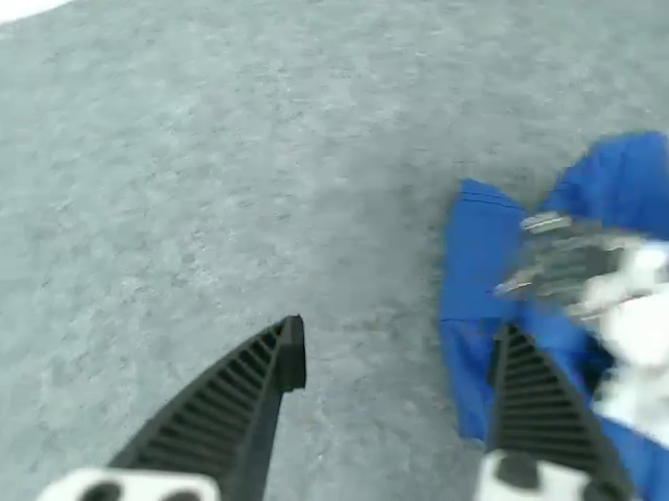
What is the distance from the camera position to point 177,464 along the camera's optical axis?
8.1cm

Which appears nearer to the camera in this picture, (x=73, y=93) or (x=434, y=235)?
(x=434, y=235)

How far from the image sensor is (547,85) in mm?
354

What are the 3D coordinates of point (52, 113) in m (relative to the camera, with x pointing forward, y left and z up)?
(0.365, 0.215, 0.107)

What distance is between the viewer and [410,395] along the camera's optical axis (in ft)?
1.004

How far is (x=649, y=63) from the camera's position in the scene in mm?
355

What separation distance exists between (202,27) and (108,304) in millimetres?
227

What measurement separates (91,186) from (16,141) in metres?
0.074

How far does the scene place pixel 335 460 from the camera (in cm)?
29.8

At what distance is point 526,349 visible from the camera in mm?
112

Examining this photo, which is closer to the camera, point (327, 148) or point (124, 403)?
point (124, 403)

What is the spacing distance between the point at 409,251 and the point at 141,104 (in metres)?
0.232

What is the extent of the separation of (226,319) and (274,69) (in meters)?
0.195

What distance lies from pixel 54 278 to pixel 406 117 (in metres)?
0.278

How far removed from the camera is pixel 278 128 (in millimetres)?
354

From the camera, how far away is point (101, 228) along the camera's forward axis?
1.120ft

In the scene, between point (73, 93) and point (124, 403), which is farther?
point (73, 93)

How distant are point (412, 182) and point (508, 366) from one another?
0.246 m

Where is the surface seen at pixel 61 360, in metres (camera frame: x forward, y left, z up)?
(0.319, 0.183, -0.073)

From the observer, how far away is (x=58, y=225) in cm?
34.3

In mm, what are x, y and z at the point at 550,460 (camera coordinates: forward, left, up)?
(80, -37, -35)
